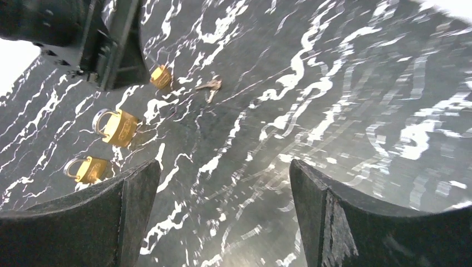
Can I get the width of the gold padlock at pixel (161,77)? That'd be about 2.9 cm.
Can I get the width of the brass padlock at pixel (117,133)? That'd be about 4.7 cm.
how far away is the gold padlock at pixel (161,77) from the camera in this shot Maybe 34.8 cm.
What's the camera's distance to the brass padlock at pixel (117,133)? About 32.4 cm from the camera.
